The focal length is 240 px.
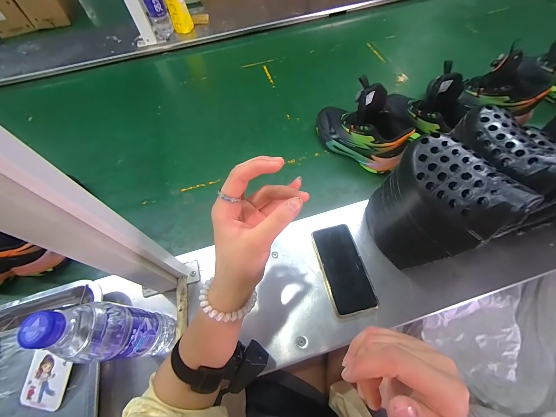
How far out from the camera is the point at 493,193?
25.9cm

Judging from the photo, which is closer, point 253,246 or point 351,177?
point 253,246

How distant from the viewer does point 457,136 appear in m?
0.353

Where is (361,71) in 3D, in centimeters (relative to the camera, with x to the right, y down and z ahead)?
(28.0, -45.6, 81.3)

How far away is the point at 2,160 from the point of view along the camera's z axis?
6.73 inches

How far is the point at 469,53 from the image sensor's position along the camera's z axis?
2.716 ft

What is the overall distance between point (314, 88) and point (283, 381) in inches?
31.04

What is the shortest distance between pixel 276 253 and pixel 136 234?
245 mm

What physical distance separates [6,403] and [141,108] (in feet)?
3.285

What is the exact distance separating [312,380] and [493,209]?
1.397 feet

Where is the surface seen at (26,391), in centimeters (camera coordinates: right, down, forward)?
(-39.4, 28.7, 38.2)

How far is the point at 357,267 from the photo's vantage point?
44.2 cm

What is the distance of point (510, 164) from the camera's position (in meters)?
0.294

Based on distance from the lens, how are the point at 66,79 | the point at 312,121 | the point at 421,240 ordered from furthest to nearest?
1. the point at 66,79
2. the point at 312,121
3. the point at 421,240

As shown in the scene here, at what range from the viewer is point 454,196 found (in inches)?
11.26

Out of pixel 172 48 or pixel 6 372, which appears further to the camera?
pixel 172 48

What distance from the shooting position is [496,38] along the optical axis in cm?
83.2

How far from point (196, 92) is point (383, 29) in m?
0.743

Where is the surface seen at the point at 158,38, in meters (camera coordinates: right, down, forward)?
(-0.445, -0.634, 0.910)

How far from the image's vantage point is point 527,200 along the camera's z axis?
23.8 cm

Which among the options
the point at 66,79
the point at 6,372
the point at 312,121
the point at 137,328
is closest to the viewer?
the point at 137,328

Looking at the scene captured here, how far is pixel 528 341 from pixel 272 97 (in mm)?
1083

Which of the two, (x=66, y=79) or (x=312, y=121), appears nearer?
(x=312, y=121)
